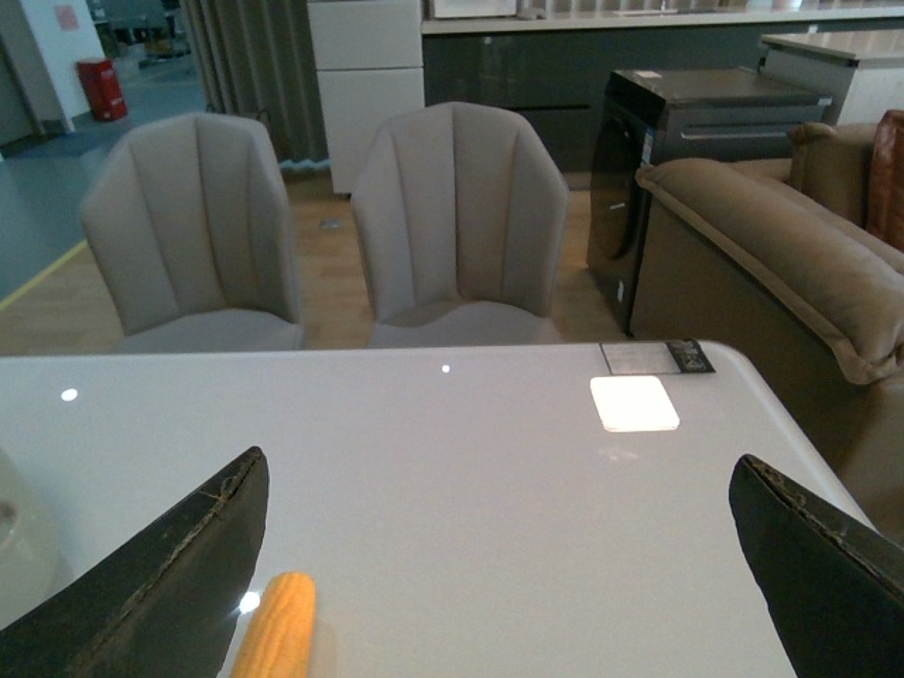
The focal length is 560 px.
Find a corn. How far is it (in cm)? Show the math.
Location: (274, 650)
Endpoints: (251, 622), (311, 631)
Apparent span = sqrt((311 - 251)**2 + (631 - 622)**2) = 61 px
Real span ~ 4.2 cm
Distance from the camera = focal length * real span / apparent span = 560 * 4.2 / 61 = 38.6 cm
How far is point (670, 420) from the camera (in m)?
0.66
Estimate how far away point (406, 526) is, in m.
0.53
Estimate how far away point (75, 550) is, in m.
0.50
